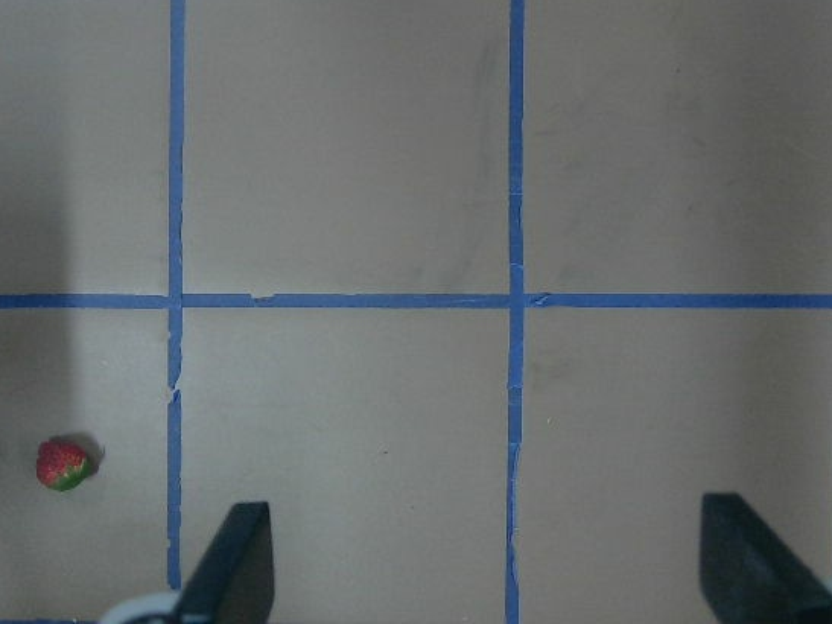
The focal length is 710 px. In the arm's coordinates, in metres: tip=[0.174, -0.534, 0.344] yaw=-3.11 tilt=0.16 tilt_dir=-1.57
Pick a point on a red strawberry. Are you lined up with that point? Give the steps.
Red strawberry: pixel (63, 460)
Where the gripper would land: (450, 368)
Error right in the image ≈ -0.269 m
Error up in the image ≈ -0.055 m
Image right, in the arm's axes = (cos(yaw), sin(yaw)) = (cos(-3.11), sin(-3.11)) = (-1.000, -0.032)
Image up, in the arm's axes = (-sin(yaw), cos(yaw)) = (0.032, -1.000)
Move = error right * image right + error up * image up = -0.269 * (-1.000, -0.032) + (-0.055) * (0.032, -1.000) = (0.267, 0.064) m
Goal = tip + move = (0.174, -0.534) + (0.267, 0.064) = (0.441, -0.470) m
Length of the move = sqrt(0.267^2 + 0.064^2) = 0.275 m
Lined up (within 0.02 m)? 0.275 >= 0.02, so no
